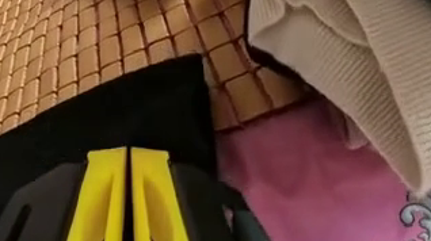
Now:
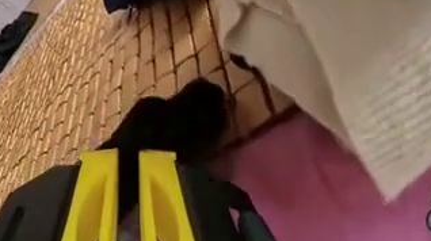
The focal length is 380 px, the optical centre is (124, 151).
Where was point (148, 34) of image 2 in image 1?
[109, 7]
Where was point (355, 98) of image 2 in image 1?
[421, 114]
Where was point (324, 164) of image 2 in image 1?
[324, 161]
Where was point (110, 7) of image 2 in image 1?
out of view
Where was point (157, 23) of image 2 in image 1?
out of view
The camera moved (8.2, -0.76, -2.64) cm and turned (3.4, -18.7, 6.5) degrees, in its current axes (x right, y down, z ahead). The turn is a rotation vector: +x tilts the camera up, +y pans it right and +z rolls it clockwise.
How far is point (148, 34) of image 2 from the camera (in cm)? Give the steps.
Same point in image 1: (109, 7)
Lens distortion: too large to triangulate
Estimated depth: about 48.5 cm
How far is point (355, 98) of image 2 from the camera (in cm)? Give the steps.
Same point in image 1: (421, 114)
Lens distortion: too large to triangulate
Estimated depth: about 11.3 cm
